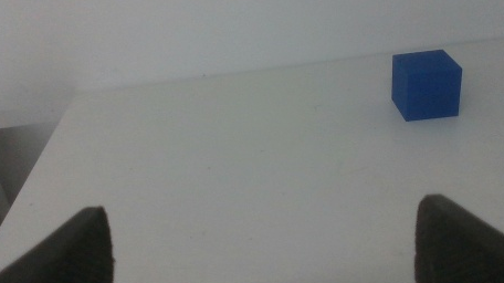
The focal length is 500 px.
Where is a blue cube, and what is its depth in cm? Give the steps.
Pixel: (427, 72)
Edge pixels: (393, 88), (460, 81)
Span in pixels = sqrt((460 - 393)**2 + (88 - 81)**2) = 67 px
Physical span ~ 6.5 cm
Depth = focal length * physical span / span in pixels = 500 * 6.5 / 67 = 48.5 cm
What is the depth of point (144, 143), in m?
0.531
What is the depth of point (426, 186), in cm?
40.6
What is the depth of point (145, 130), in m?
0.556
